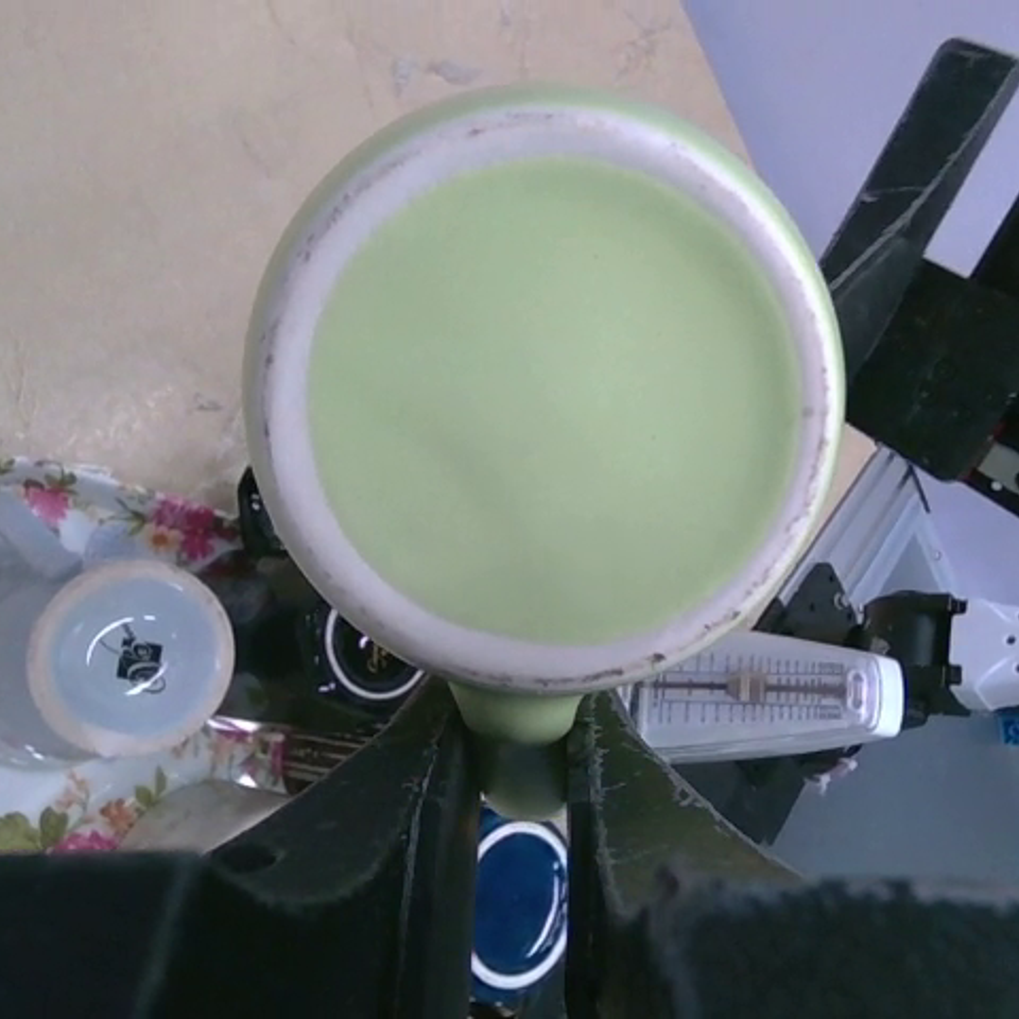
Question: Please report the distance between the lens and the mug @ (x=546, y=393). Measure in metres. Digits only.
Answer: 0.086

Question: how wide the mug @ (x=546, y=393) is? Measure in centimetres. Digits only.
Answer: 5.8

